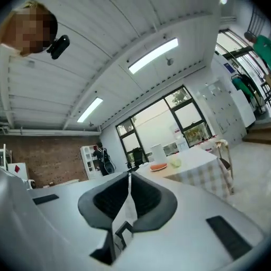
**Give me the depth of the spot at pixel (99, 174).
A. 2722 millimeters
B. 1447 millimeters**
A

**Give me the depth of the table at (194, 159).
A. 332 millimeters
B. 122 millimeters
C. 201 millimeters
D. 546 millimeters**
D

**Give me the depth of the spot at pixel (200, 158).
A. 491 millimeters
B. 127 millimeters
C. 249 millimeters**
A

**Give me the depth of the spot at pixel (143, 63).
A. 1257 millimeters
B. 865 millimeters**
A

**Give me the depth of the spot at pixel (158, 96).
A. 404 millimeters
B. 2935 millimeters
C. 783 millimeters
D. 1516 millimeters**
B

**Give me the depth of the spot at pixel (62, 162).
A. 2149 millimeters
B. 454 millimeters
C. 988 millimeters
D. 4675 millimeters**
A

